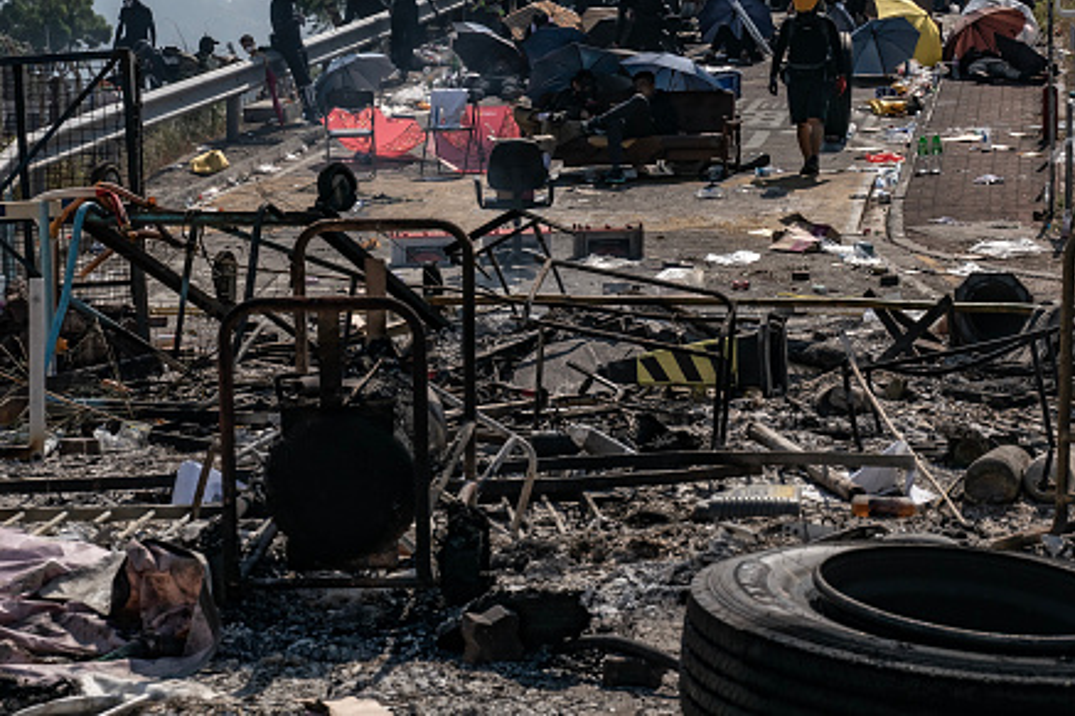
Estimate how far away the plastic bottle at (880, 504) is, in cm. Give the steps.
Endpoints: (851, 506), (918, 508)
Physical size ≈ 26.0 cm
Size in pixels = √((918 - 851)² + (508 - 506)²) = 67 px
Focal length ≈ 2030 px
Distance from the camera = focal length × physical size / size in pixels = 2030 × 26.0 / 67 = 787.8 cm
